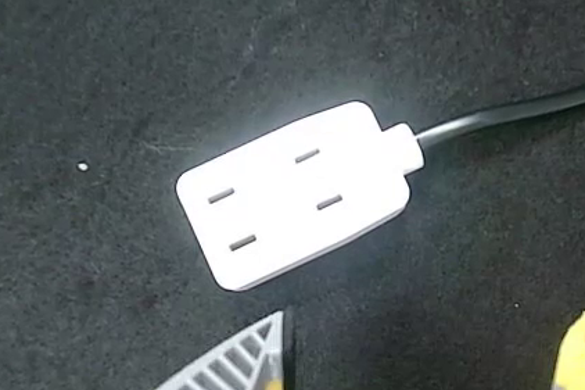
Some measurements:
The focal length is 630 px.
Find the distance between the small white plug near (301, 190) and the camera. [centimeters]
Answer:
14.3 cm
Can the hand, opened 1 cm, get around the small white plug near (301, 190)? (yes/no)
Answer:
no
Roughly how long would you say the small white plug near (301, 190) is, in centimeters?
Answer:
5.6 cm
